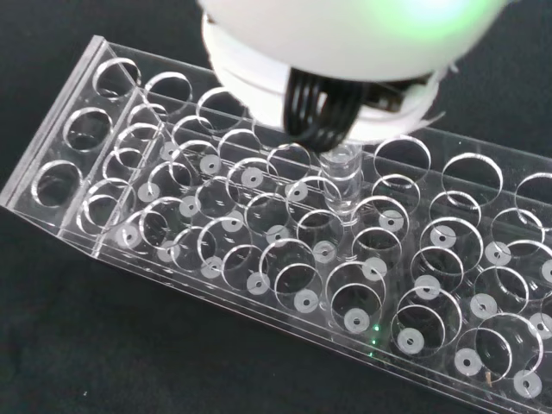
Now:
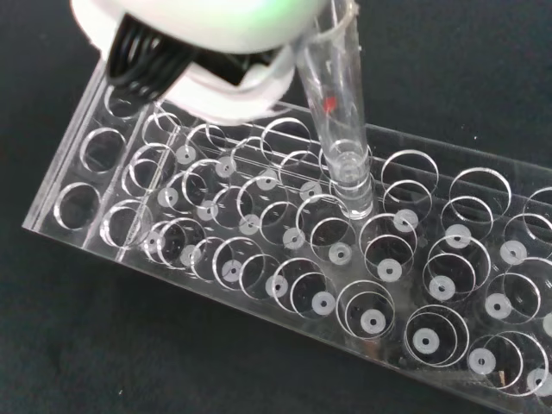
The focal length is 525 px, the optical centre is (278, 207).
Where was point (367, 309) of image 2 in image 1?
[351, 308]
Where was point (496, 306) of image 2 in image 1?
[481, 306]
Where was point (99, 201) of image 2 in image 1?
[80, 182]
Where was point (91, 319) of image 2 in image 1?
[59, 315]
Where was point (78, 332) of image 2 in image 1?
[44, 329]
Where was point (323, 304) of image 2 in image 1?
[306, 302]
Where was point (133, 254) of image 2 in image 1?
[108, 248]
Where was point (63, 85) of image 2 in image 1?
[45, 79]
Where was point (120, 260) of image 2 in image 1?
[93, 254]
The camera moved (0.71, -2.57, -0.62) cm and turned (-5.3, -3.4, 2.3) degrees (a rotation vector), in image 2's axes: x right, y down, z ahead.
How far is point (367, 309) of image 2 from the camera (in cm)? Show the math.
In image 1: (351, 308)
Lens distortion: small
Corrected for the turn = (351, 308) rotated by (5.3, 3.4, -2.3) degrees = (385, 256)
Parallax in y = 256 − 309 = -53 px
Pixels from centre = 256 − 207 = 49 px
Depth = (focal length × move down − pixels from centre × move ahead) ÷ parallax = (525 × (-2.57) − 49 × (-0.62)) ÷ (-53) = (-1349.25 − (-30.38)) ÷ (-53) = -1318.87 ÷ (-53) = 24.9 cm
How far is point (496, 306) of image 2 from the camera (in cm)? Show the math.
In image 1: (481, 306)
Lens distortion: small
Corrected for the turn = (481, 306) rotated by (5.3, 3.4, -2.3) degrees = (518, 249)
Parallax in y = 249 − 306 = -57 px
Pixels from centre = 249 − 207 = 42 px
Depth = (focal length × move down − pixels from centre × move ahead) ÷ parallax = (525 × (-2.57) − 42 × (-0.62)) ÷ (-57) = (-1349.25 − (-26.04)) ÷ (-57) = -1323.21 ÷ (-57) = 23.2 cm
